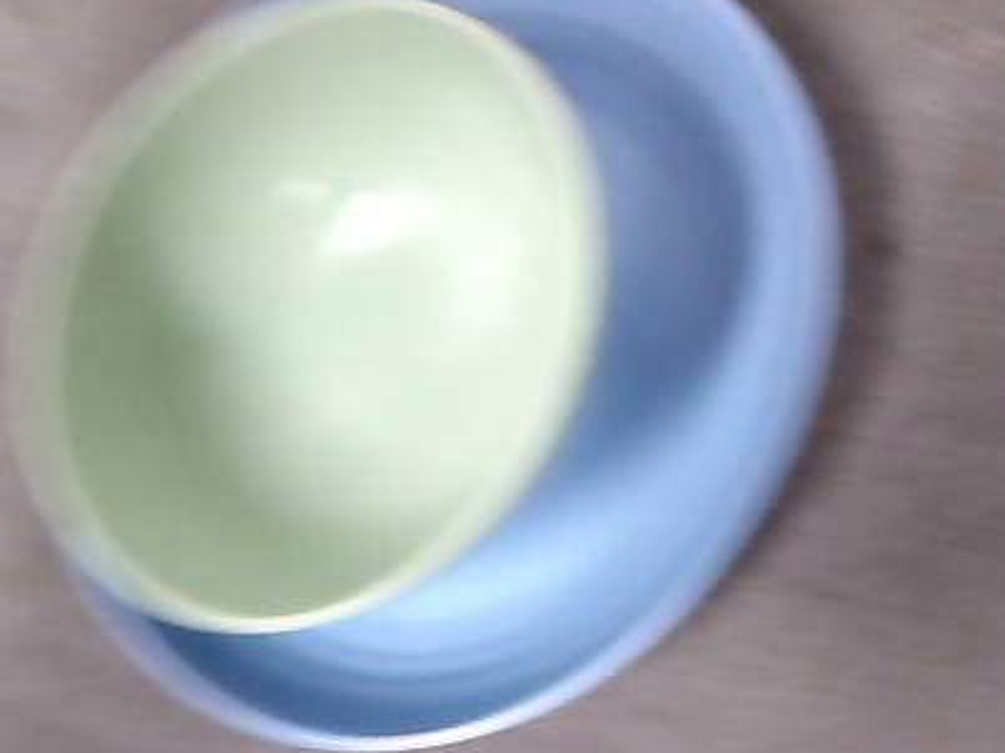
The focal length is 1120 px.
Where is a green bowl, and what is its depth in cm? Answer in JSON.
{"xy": [315, 280], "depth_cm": 28.2}
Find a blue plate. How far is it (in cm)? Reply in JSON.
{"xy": [664, 479], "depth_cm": 25.6}
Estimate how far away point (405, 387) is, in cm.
28.2
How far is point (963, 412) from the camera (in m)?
0.236
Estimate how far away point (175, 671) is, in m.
0.276
